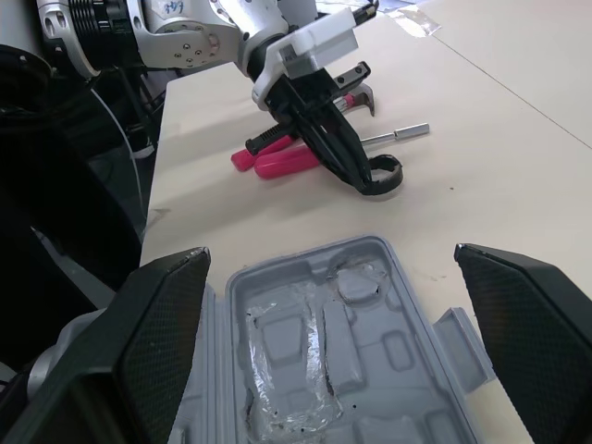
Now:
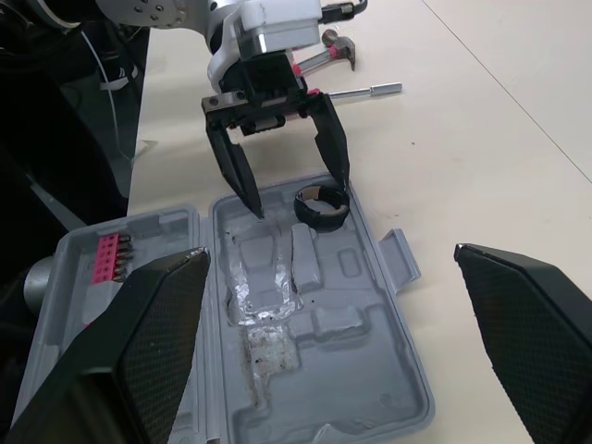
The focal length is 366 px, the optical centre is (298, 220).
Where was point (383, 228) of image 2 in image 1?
[434, 302]
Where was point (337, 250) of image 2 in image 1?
[380, 333]
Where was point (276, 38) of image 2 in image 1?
moved
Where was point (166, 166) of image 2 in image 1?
[180, 237]
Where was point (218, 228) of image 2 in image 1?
[237, 311]
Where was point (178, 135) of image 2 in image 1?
[195, 202]
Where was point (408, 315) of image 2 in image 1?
[484, 425]
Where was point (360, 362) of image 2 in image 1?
out of view
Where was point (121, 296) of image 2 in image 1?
on the gripper
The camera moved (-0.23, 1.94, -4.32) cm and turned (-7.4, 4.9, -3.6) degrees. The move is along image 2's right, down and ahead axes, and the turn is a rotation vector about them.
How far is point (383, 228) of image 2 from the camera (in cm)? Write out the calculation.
Same point in image 1: (434, 302)
Lens distortion: small
With the camera's turn undone = (434, 302) rotated by (7.4, -4.9, 3.6) degrees = (393, 259)
Shift in y = 259 - 228 = 31 px
Pixels from centre = 259 - 220 = 39 px
Depth = (focal length · move down - pixels from centre · move ahead) / shift = (366 · 1.94 - 39 · (-4.32)) / 31 = (710.04 - (-168.48)) / 31 = 878.52 / 31 = 28.3 cm
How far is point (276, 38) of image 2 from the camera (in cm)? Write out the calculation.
Same point in image 1: it moved, so can't triangulate
Estimated depth ≈ 19.5 cm
